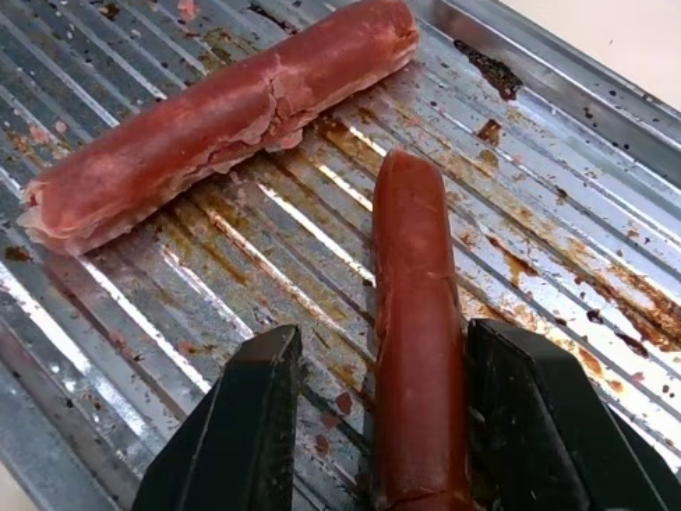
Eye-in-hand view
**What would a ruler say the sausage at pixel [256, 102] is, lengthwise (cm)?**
9.6cm

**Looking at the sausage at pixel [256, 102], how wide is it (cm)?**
1.7cm

